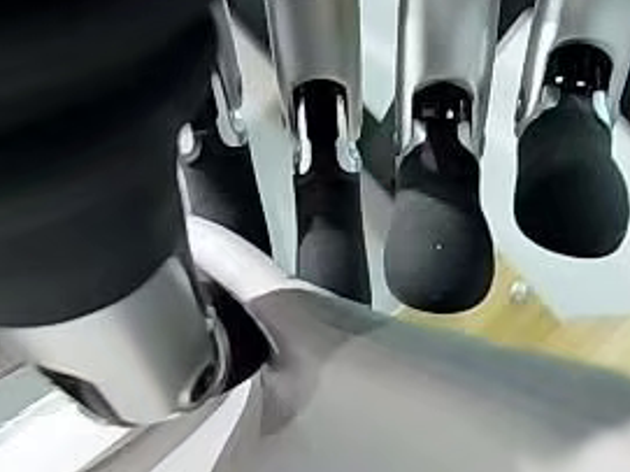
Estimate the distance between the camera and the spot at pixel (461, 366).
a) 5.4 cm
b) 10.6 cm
b
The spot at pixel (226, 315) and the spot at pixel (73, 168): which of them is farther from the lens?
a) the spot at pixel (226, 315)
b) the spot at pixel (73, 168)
a
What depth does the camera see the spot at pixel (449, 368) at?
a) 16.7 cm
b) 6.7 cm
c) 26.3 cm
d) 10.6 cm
d
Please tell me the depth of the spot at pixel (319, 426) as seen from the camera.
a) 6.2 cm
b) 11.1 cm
b
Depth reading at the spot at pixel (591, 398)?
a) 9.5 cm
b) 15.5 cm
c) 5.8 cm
a
